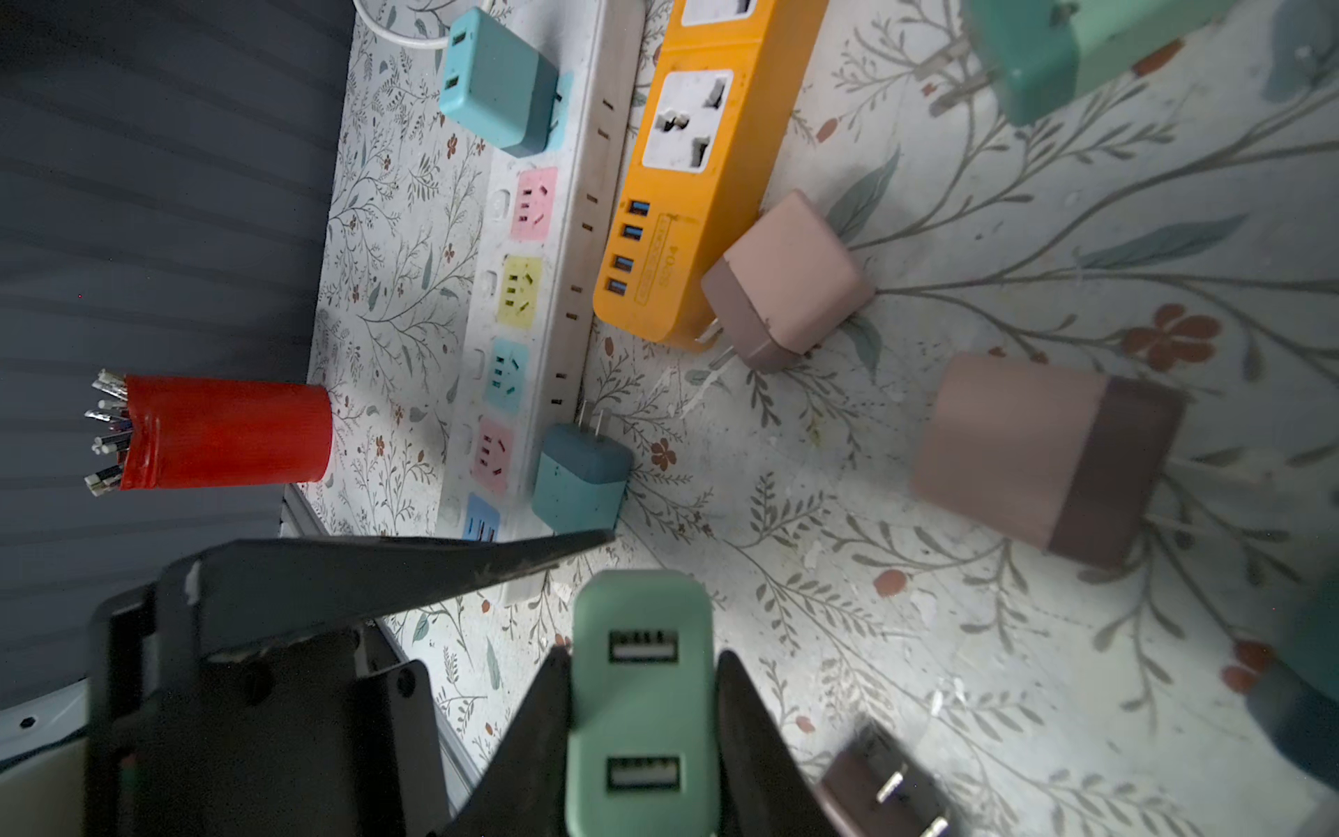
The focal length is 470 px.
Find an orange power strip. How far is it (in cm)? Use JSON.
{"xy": [736, 47], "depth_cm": 16.8}
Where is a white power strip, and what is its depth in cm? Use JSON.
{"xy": [551, 199], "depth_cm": 23.4}
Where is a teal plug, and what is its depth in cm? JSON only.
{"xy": [499, 82], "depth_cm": 21.1}
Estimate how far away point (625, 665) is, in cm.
8.1
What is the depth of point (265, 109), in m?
0.517
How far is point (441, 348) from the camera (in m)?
0.363
